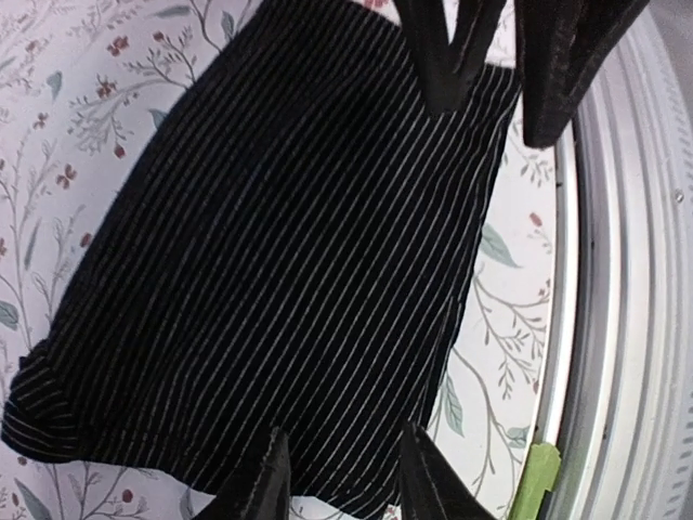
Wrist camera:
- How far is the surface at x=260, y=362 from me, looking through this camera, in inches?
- Approximately 5.7 inches.
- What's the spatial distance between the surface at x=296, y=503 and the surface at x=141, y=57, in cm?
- Approximately 25.5 centimeters.
